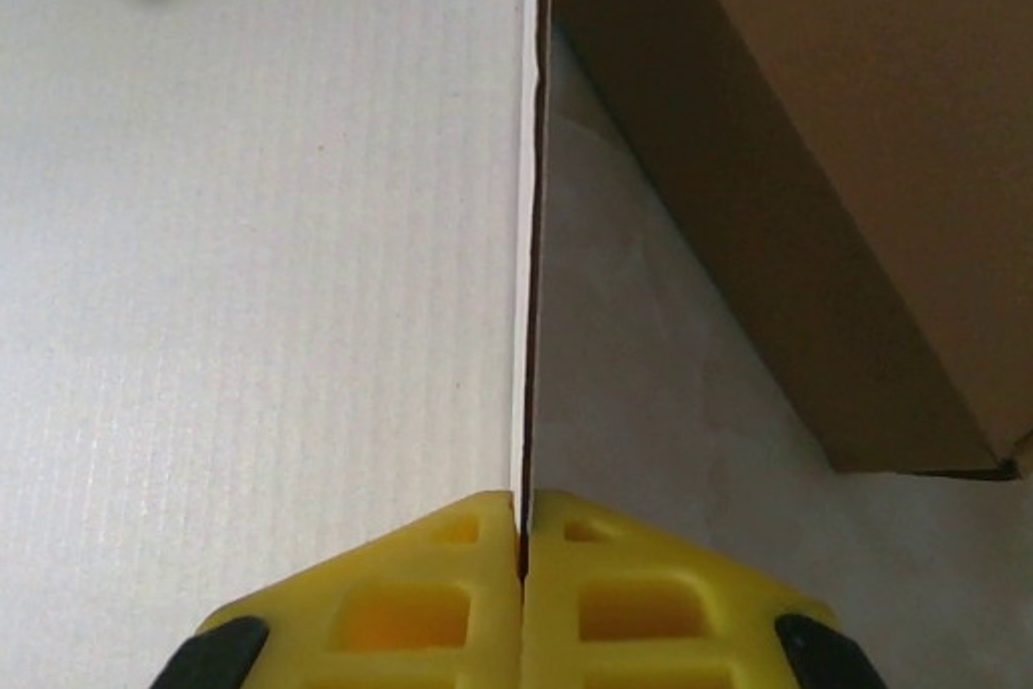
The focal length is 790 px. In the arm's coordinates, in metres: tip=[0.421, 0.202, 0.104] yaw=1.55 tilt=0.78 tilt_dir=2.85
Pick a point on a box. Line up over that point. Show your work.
Box: pixel (229, 209)
Spot straight below the gripper: (449, 518)
Gap right in the picture ≈ -0.040 m
Gap up in the picture ≈ 0.052 m
Picture right, in the arm's axes = (cos(yaw), sin(yaw)) = (cos(1.55), sin(1.55)) = (0.021, 1.000)
Picture up, in the arm's axes = (-sin(yaw), cos(yaw)) = (-1.000, 0.021)
Move = gap right × picture right + gap up × picture up = -0.040 × (0.021, 1.000) + 0.052 × (-1.000, 0.021) = (-0.053, -0.039) m
New position = tip + move = (0.421, 0.202) + (-0.053, -0.039) = (0.368, 0.163) m
Length of the move = √((-0.053)² + (-0.039)²) = 0.066 m
Lined up already (within 0.02 m)? 0.066 ≥ 0.02, so no
